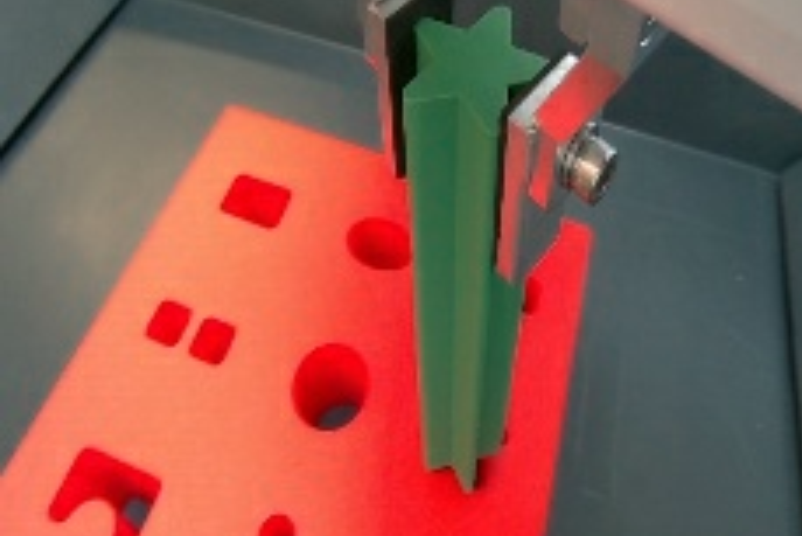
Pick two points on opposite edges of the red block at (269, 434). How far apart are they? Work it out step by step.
Real span ~ 23.0 cm
Edge pixels: (70, 361), (540, 535)
Span in the image = sqrt((540 - 70)**2 + (535 - 361)**2) = 501 px
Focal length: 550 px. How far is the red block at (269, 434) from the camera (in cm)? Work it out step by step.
Depth = focal length * real span / span in the image = 550 * 23.0 / 501 = 25.2 cm
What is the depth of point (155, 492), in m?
0.253
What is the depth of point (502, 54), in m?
0.139
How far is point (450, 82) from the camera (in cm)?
13.2
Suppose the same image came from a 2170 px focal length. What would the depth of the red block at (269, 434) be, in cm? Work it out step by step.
Depth = focal length * real span / span in the image = 2170 * 23.0 / 501 = 99.6 cm
